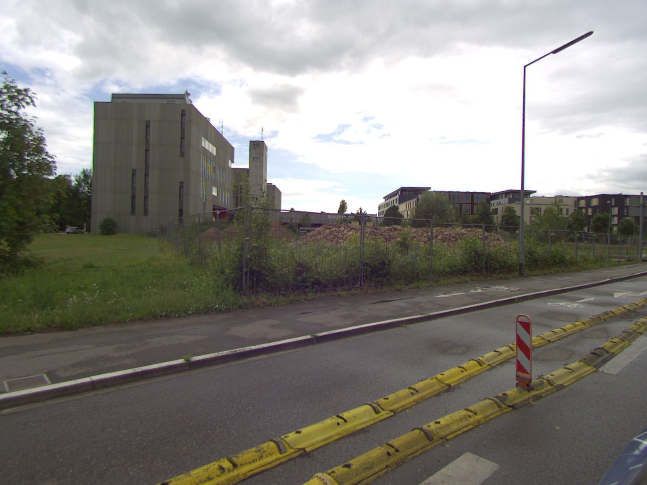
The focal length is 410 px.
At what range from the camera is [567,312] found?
30.5 feet

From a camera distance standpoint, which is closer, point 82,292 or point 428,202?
point 82,292

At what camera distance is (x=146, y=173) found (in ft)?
242

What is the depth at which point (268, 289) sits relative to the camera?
919 cm

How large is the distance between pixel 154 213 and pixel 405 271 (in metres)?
69.8

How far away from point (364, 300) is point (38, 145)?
32.6ft

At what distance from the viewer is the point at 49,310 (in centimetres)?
645

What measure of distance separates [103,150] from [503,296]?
3103 inches

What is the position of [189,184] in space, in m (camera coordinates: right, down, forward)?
(-24.27, -10.05, 74.04)

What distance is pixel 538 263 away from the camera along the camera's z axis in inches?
768

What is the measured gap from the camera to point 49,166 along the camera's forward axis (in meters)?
10.6

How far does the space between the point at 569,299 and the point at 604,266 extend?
15702mm

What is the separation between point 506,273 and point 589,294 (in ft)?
12.4

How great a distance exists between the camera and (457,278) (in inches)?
548

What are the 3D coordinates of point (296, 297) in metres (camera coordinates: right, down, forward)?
(-0.59, 1.16, 9.06)

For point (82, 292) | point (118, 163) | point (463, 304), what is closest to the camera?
point (82, 292)

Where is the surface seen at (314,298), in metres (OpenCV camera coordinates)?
(-0.20, 1.21, 9.37)

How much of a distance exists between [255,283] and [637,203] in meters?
34.7

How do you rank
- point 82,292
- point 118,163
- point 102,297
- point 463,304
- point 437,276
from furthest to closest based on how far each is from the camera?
point 118,163 → point 437,276 → point 463,304 → point 82,292 → point 102,297

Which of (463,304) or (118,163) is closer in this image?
(463,304)

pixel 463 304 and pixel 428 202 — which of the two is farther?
pixel 428 202

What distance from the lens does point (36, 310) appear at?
21.4 feet

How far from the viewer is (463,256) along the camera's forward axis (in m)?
15.7
